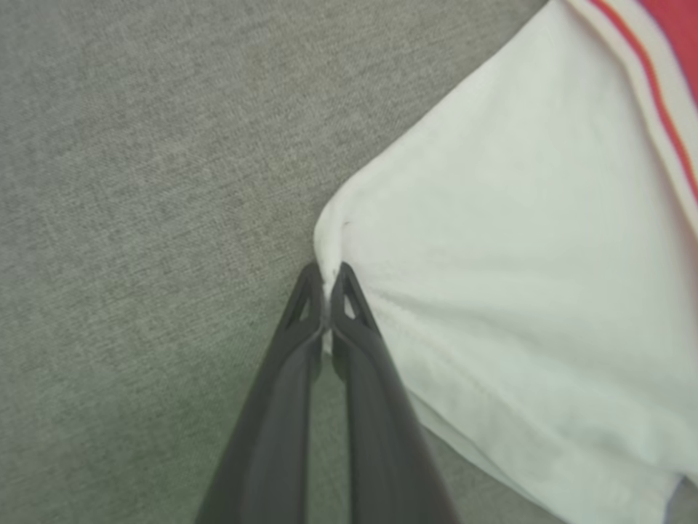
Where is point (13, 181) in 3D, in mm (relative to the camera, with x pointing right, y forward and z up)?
(-103, 95, 25)

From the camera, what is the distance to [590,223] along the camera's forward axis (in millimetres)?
108

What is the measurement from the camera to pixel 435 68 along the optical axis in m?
0.11

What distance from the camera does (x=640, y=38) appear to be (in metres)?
0.11

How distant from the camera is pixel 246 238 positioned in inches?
3.93

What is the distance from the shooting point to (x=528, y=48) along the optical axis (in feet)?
0.36

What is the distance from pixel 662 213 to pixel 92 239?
16.8 centimetres

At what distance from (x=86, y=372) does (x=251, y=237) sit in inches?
2.42

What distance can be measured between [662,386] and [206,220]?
0.453ft

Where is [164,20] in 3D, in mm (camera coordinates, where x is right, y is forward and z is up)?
(-58, 103, 77)

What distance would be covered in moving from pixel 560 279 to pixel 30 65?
17.5 centimetres

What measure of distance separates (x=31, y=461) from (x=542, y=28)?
0.20 m

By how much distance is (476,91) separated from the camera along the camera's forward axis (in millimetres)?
107

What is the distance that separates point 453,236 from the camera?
103mm

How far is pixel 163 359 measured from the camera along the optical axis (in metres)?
0.10

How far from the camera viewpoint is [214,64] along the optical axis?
10.2 centimetres

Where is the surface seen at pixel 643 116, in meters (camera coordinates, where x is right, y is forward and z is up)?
(0.089, 0.111, 0.044)

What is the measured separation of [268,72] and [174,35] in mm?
33
